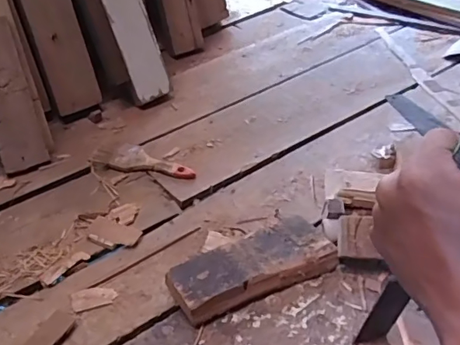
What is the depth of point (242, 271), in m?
0.621
